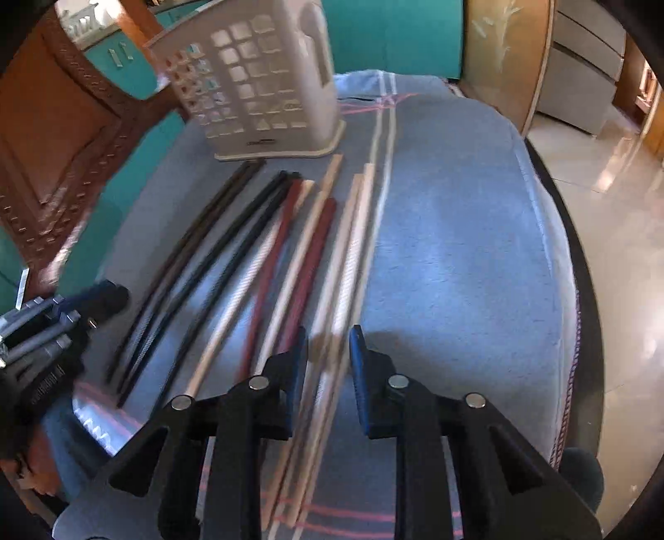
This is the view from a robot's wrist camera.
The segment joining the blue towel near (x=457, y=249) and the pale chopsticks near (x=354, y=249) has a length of 2.6 inches.
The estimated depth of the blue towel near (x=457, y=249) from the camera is 5.8 inches.
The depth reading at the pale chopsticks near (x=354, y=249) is 6.4 inches.
